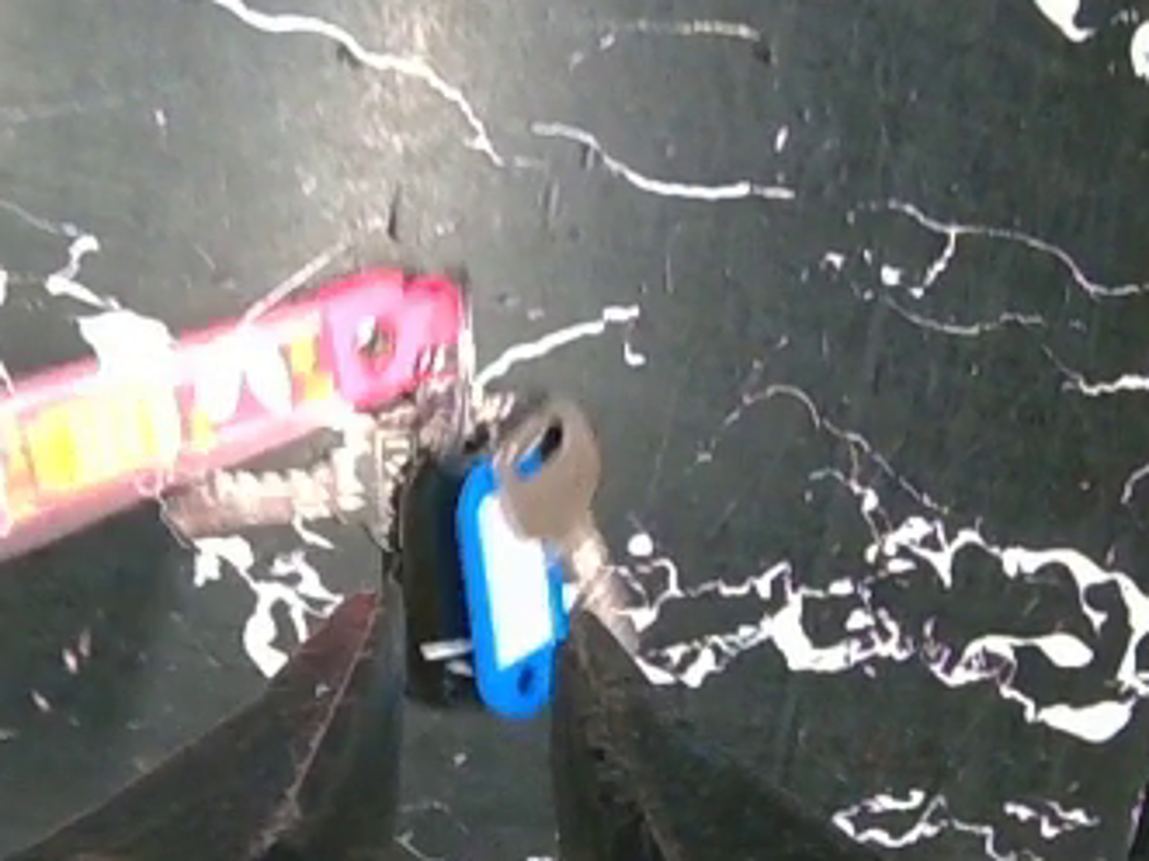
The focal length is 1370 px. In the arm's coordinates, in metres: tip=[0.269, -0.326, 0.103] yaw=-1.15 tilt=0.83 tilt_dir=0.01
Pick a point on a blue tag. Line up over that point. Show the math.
Blue tag: pixel (518, 595)
Spot straight below the gripper: (279, 515)
Gap right in the image ~ 0.040 m
Gap up in the image ~ -0.016 m
Image right, in the arm's axes = (cos(yaw), sin(yaw)) = (cos(-1.15), sin(-1.15)) = (0.408, -0.913)
Image up, in the arm's axes = (-sin(yaw), cos(yaw)) = (0.913, 0.408)
Move = gap right * image right + gap up * image up = 0.040 * (0.408, -0.913) + (-0.016) * (0.913, 0.408) = (0.002, -0.043) m
Target = tip + move = (0.269, -0.326) + (0.002, -0.043) = (0.271, -0.369) m
Distance to move = sqrt(0.002**2 + (-0.043)**2) = 0.043 m
Lined up before moving (within 0.02 m)? 0.043 >= 0.02, so no
